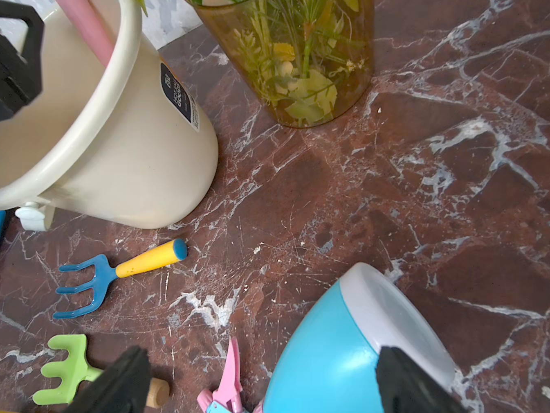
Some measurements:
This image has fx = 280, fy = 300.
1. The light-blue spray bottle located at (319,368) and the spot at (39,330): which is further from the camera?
It's the spot at (39,330).
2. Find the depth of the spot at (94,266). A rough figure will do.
Roughly 38 cm from the viewpoint.
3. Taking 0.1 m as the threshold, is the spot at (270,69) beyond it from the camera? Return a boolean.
True
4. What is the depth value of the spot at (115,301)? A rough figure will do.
Around 36 cm.
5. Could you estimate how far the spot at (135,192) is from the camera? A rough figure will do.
I'd say 26 cm.
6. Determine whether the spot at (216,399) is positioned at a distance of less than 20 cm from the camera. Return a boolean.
False
